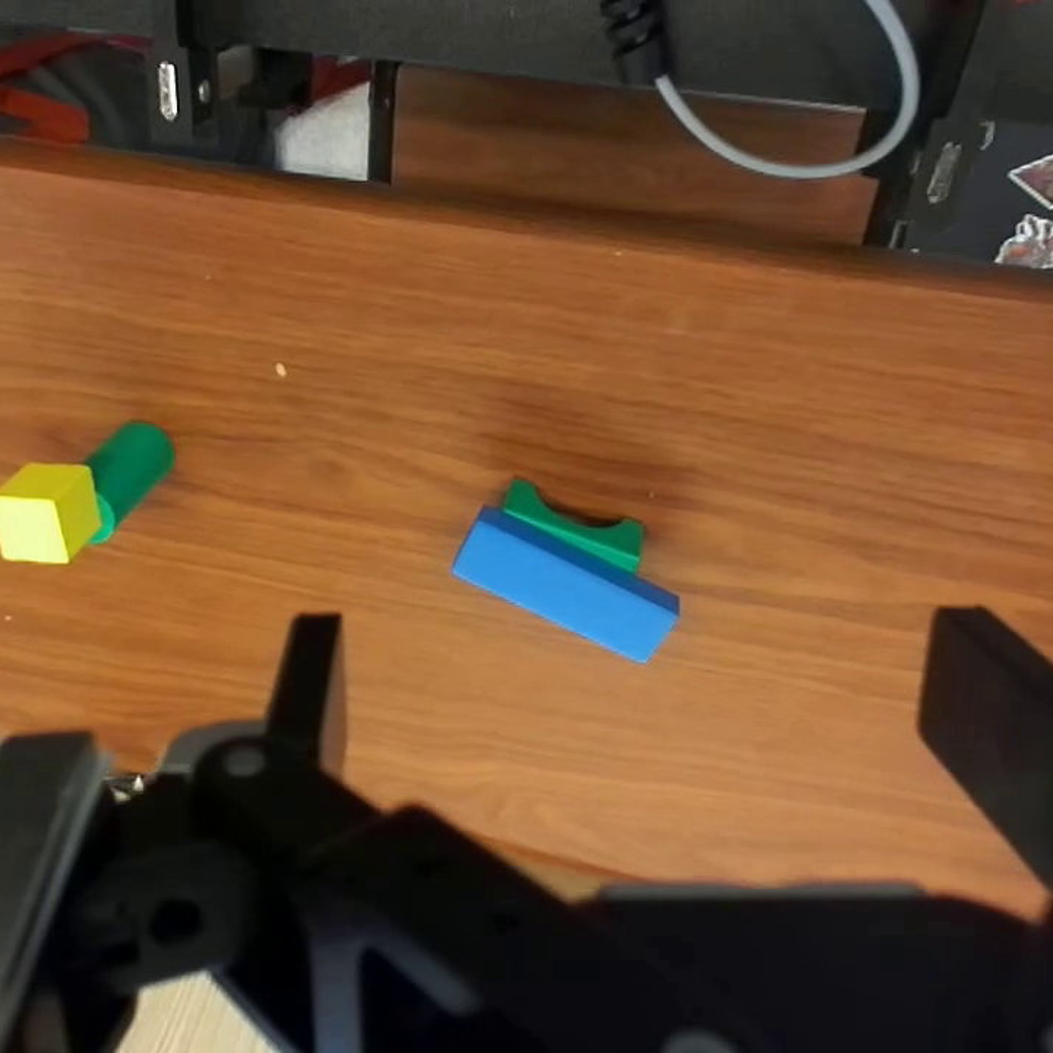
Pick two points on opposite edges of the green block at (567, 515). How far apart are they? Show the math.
Physical size: about 6.2 cm
Edge pixels: (509, 488), (641, 551)
Size in pixels = sqrt((641 - 509)^2 + (551 - 488)^2) = 146 px
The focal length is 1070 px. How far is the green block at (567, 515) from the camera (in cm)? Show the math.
Depth = focal length * physical size / size in pixels = 1070 * 6.2 / 146 = 45.4 cm
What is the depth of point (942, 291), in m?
0.390
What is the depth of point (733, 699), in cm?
50.0
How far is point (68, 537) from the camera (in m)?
0.416
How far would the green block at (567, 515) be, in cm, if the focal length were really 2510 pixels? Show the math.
Depth = focal length * physical size / size in pixels = 2510 * 6.2 / 146 = 106.6 cm
